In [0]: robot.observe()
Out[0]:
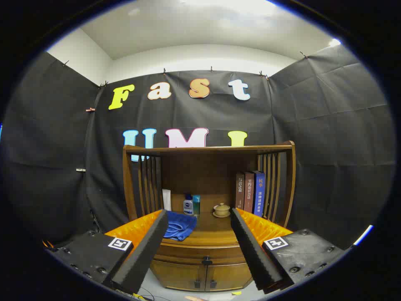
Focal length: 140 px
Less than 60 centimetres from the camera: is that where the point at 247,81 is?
no

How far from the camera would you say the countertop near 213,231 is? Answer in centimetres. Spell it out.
forty-five centimetres

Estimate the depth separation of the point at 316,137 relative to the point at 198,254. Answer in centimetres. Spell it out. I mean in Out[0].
thirty-five centimetres

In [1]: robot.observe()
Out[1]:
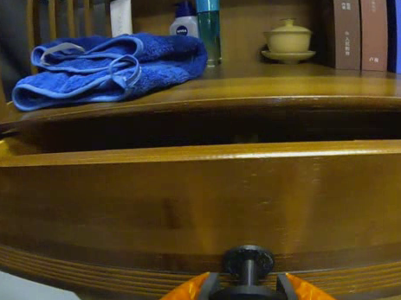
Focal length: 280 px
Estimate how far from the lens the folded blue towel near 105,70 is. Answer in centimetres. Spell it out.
twenty-three centimetres

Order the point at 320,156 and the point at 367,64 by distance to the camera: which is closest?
the point at 320,156

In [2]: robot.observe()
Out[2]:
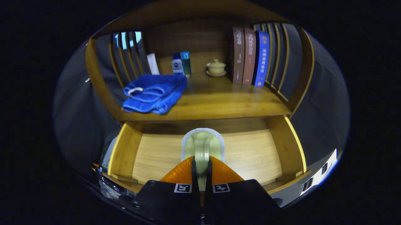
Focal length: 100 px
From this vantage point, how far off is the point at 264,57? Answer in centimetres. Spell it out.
twenty-three centimetres

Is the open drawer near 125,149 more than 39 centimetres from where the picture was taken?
no

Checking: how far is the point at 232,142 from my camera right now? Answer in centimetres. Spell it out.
thirty centimetres

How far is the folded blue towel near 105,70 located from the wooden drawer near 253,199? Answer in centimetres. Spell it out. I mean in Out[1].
nineteen centimetres

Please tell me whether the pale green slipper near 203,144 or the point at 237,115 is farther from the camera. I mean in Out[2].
the point at 237,115

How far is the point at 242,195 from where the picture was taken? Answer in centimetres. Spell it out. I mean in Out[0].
fifty-two centimetres

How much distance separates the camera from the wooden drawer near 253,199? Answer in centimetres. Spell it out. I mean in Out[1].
twelve centimetres

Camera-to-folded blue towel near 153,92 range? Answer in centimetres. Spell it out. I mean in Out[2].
twenty-five centimetres

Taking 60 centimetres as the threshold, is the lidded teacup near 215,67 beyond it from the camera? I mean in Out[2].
no

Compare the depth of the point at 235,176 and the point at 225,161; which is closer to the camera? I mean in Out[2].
the point at 235,176

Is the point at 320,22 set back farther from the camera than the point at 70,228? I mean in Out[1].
yes

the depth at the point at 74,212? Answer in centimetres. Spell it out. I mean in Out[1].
fourteen centimetres

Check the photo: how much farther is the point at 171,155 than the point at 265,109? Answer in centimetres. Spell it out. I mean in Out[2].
six centimetres

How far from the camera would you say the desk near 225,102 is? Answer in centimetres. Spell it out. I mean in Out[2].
twenty-six centimetres

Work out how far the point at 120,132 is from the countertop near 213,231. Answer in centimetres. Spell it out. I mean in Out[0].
one hundred nine centimetres

